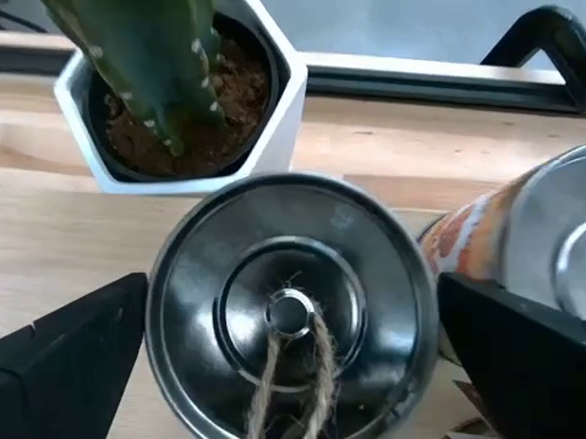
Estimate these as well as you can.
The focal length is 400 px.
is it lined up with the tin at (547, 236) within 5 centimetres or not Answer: No
